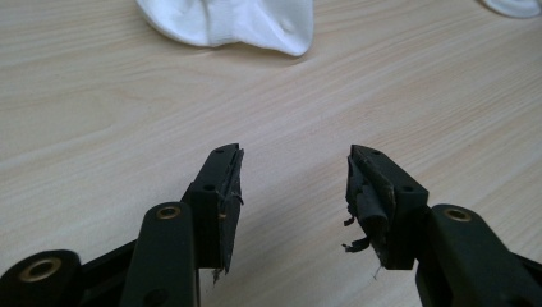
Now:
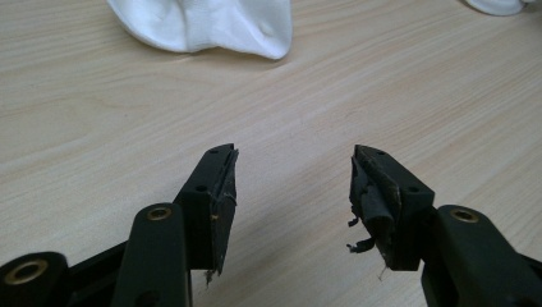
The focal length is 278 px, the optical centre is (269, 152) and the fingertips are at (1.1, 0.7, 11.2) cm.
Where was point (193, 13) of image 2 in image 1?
[215, 8]
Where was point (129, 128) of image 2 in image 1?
[153, 120]
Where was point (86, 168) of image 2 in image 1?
[111, 158]
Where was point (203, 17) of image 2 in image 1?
[225, 12]
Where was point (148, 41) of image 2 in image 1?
[171, 35]
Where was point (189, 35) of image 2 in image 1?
[211, 29]
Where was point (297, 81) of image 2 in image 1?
[317, 78]
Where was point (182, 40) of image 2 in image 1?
[204, 34]
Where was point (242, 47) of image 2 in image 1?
[263, 43]
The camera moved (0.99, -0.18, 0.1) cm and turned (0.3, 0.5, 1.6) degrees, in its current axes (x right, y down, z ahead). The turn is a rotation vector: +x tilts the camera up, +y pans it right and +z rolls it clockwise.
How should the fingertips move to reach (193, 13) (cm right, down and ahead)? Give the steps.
In image 1: (215, 8)
Lens distortion: small
Corrected for the turn = (215, 8) rotated by (-0.3, -0.5, -1.6) degrees = (209, 11)
Shift in x = 209 − 193 = 16 px
Pixels from centre = 209 − 269 = -60 px
Depth = (focal length × move right − pixels from centre × move ahead) ÷ shift = (278 × 0.99 − (-60) × 0.1) ÷ 16 = (275.22 − (-6)) ÷ 16 = 281.22 ÷ 16 = 17.6 cm
Right of the camera = (x − centre x) × depth ÷ focal length = (193 − 269) × 17.6 ÷ 278 = -4.8 cm
Down from the camera = (y − centre y) × depth ÷ focal length = (13 − 152) × 17.6 ÷ 278 = -8.8 cm
From the fingertips = (right, down, depth) − fingertips = (-4.8, -8.8, 17.6) − (1.1, 0.7, 11.2) = (-5.9, -9.5, 6.4) cm
Would closing now pinch that exact spot? no
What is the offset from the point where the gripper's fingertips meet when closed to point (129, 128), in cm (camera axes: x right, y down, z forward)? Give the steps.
In image 1: (153, 120)
Lens distortion: small
Corrected for the turn = (153, 120) rotated by (-0.3, -0.5, -1.6) degrees = (149, 125)
Shift in x = 149 − 129 = 20 px
Pixels from centre = 149 − 269 = -120 px
Depth = (focal length × move right − pixels from centre × move ahead) ÷ shift = (278 × 0.99 − (-120) × 0.1) ÷ 20 = (275.22 − (-12)) ÷ 20 = 287.22 ÷ 20 = 14.4 cm
Right of the camera = (x − centre x) × depth ÷ focal length = (129 − 269) × 14.4 ÷ 278 = -7.3 cm
Down from the camera = (y − centre y) × depth ÷ focal length = (128 − 152) × 14.4 ÷ 278 = -1.2 cm
From the fingertips = (right, down, depth) − fingertips = (-7.3, -1.2, 14.4) − (1.1, 0.7, 11.2) = (-8.4, -1.9, 3.2) cm
Would closing now pinch that exact spot? no
